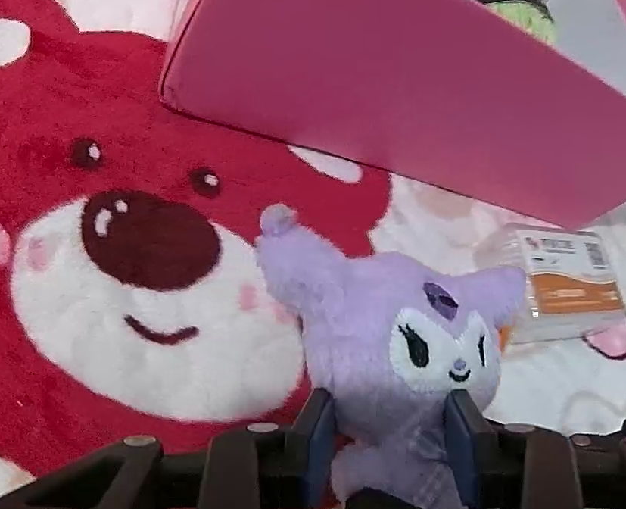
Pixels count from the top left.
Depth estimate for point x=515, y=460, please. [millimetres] 109
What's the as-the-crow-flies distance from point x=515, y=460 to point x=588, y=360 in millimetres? 263
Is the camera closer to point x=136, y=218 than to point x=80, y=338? No
